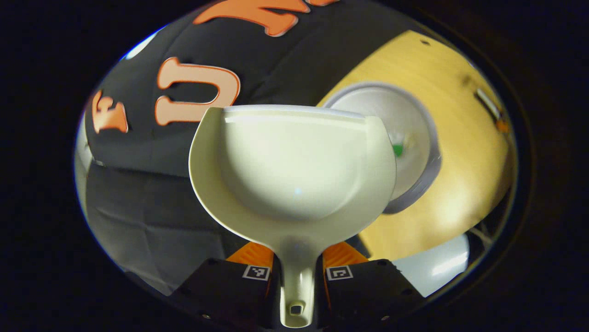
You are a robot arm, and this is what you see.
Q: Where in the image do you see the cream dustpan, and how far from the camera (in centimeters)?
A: (294, 161), 15.2 centimeters
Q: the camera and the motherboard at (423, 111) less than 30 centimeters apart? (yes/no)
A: I can't see the motherboard here.
